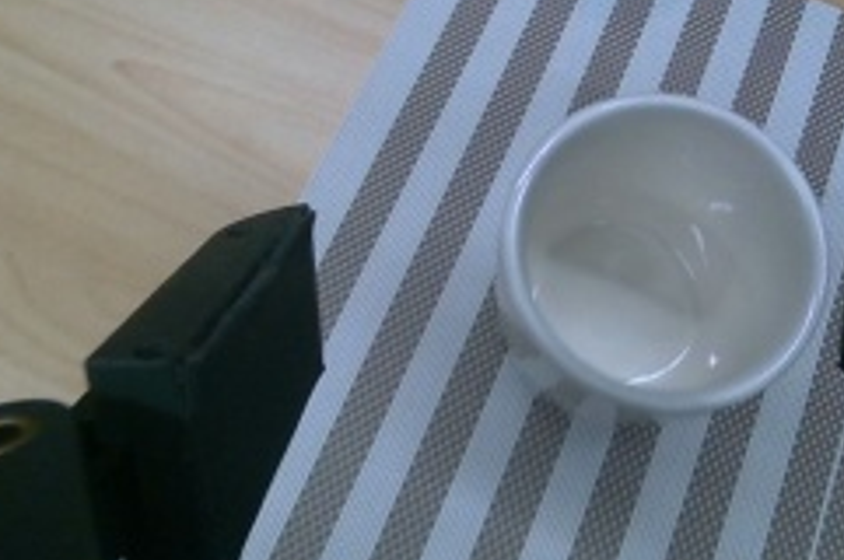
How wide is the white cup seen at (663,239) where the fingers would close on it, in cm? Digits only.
6.2

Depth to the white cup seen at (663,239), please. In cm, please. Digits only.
20.1

